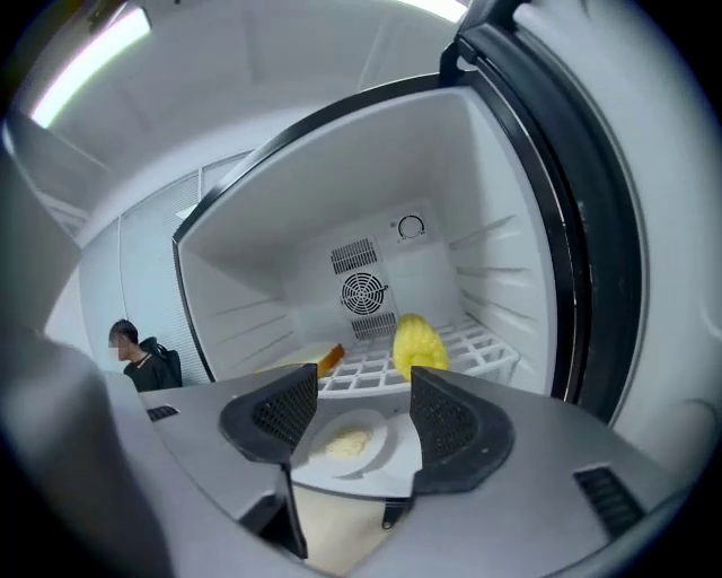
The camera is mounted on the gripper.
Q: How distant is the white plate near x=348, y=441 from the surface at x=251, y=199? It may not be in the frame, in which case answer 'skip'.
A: I get 37 cm.
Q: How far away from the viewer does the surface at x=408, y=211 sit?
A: I'd estimate 28 cm.
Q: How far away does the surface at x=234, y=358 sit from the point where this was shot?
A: About 21 cm from the camera.
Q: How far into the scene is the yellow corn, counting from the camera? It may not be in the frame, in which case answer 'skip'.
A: It's roughly 13 cm from the lens.
